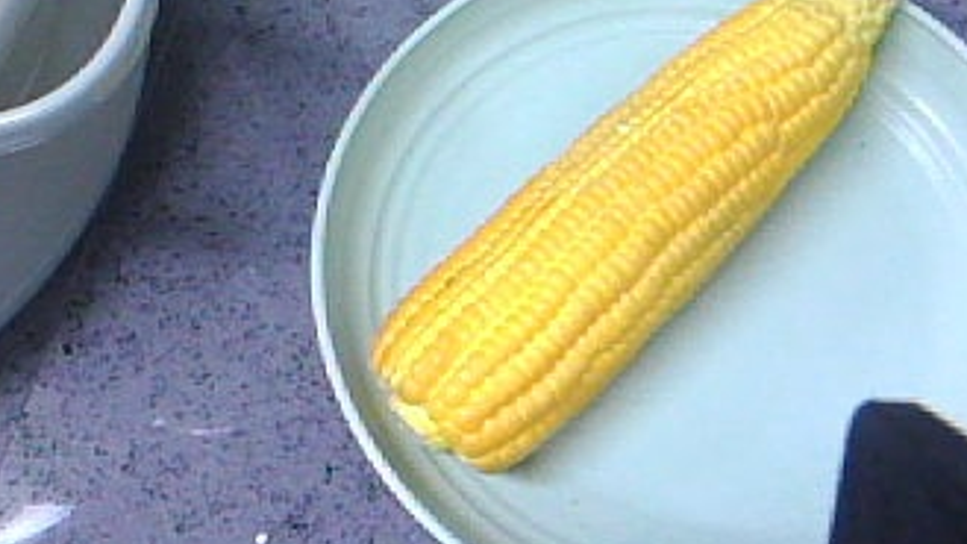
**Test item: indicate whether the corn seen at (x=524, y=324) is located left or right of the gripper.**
right

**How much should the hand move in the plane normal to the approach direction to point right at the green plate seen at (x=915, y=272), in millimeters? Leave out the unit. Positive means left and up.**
-142, -101

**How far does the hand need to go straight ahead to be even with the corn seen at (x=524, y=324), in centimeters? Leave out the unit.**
21.1

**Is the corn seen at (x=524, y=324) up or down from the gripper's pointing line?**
down

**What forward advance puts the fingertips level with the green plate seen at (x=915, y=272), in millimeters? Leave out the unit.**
248

